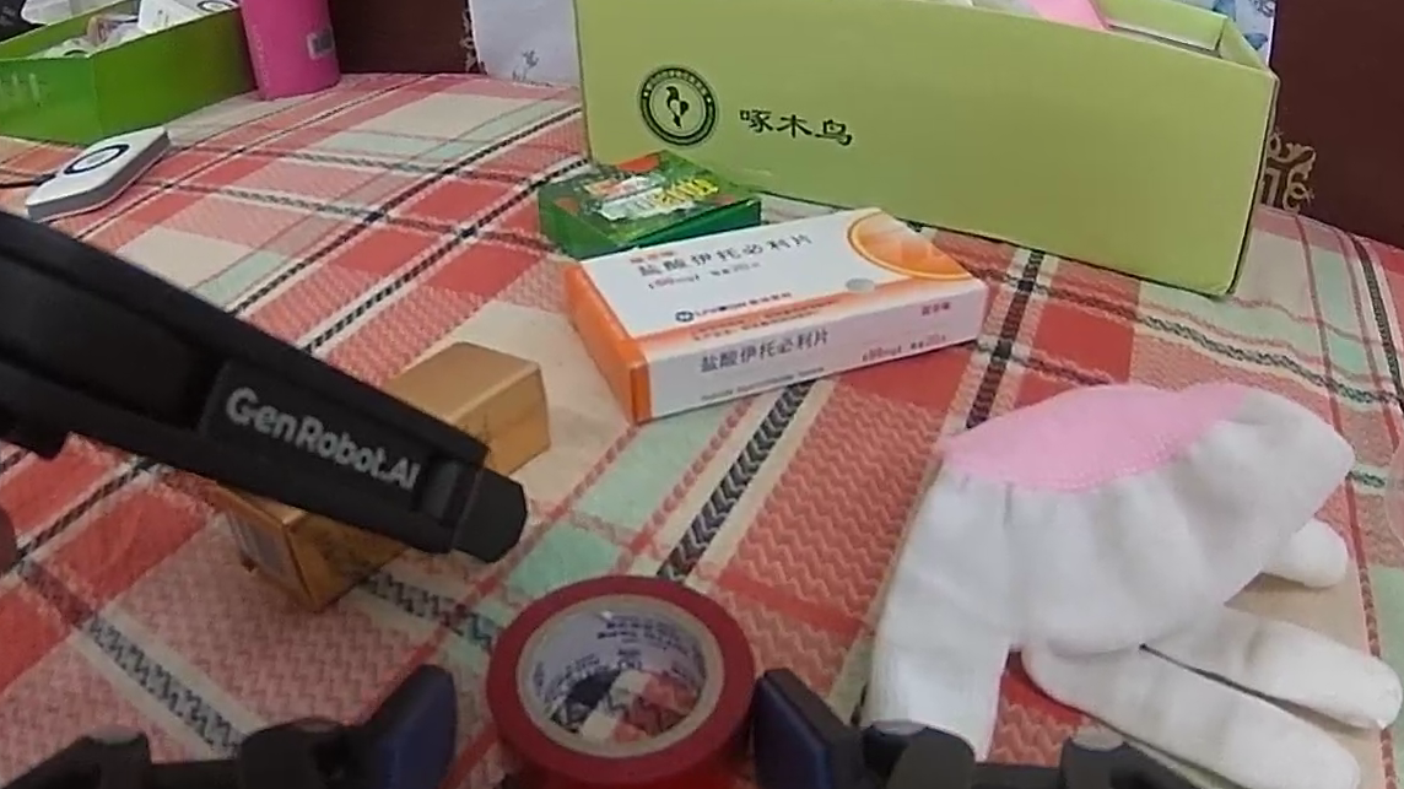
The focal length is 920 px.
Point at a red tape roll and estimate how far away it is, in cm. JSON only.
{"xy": [614, 768], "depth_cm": 12.3}
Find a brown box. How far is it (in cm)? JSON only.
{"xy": [485, 392], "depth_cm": 21.5}
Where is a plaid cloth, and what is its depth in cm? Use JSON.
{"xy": [362, 220], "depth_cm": 37.1}
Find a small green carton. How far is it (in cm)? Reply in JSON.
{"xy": [1119, 147], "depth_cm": 26.8}
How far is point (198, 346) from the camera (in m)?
0.092
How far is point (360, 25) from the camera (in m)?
0.609
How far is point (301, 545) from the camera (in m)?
0.181
